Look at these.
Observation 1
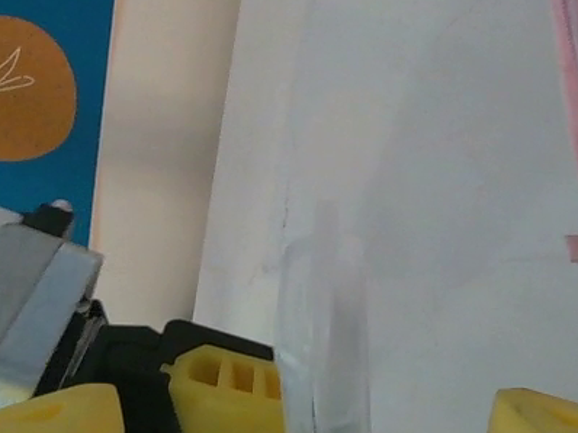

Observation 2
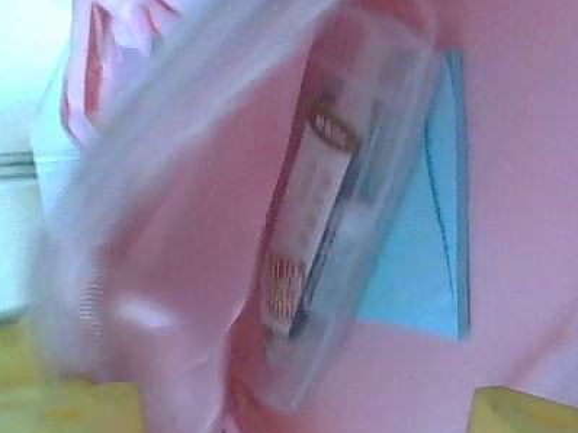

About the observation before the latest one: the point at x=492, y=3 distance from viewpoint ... 32.2 centimetres.
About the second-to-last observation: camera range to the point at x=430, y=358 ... 35.4 centimetres.
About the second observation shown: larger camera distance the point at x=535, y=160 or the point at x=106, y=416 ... The point at x=535, y=160.
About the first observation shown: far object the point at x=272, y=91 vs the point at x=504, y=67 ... The point at x=272, y=91.
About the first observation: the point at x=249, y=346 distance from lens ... 19.0 centimetres.
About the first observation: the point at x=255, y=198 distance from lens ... 60.1 centimetres.
